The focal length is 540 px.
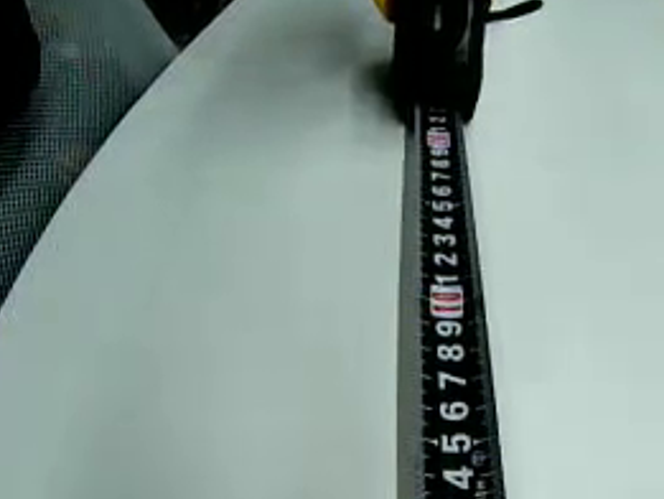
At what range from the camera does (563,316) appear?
0.582 feet

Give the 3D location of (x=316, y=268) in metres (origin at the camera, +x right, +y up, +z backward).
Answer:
(-0.006, -0.007, -0.208)

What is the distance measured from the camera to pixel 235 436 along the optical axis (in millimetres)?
161

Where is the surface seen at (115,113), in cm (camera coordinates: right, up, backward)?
(-16.2, 10.2, -36.6)

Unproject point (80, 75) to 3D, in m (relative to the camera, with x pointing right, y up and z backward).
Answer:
(-0.184, 0.126, -0.341)

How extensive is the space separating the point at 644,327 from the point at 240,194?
183mm

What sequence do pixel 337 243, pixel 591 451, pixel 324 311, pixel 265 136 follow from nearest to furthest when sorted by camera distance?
pixel 591 451
pixel 324 311
pixel 337 243
pixel 265 136

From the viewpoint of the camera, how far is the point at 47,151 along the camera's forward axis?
1.012 ft

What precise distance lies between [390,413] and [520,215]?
107 mm

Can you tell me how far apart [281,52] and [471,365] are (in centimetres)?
29.7

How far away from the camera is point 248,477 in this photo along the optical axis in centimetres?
15.1

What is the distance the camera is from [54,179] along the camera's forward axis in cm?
30.9

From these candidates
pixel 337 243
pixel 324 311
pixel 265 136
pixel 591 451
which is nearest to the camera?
pixel 591 451

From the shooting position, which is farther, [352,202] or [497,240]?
[352,202]

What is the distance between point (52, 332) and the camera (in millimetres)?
205

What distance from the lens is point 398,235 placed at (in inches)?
8.51

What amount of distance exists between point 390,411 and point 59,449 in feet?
0.390

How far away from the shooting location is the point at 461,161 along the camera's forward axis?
0.230 meters

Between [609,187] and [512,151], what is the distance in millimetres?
51

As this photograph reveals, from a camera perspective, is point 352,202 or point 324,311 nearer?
point 324,311

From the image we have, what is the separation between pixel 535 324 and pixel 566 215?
0.211ft

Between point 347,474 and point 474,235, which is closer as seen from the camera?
point 347,474

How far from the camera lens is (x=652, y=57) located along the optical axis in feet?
1.115
